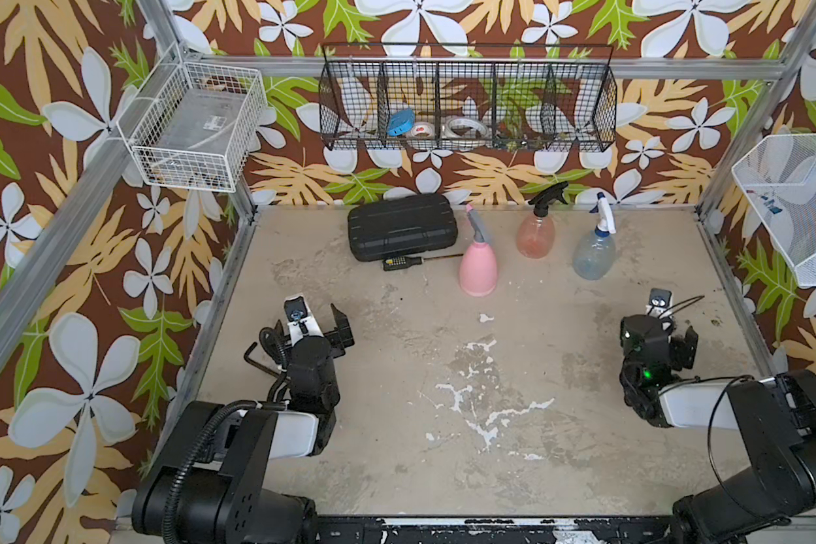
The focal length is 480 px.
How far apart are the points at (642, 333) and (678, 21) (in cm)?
60.0
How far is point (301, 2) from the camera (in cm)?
87.8
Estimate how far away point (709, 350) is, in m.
0.990
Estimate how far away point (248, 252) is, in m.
1.143
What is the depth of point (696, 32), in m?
0.920
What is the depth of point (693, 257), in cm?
114.5
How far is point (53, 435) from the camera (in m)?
0.656
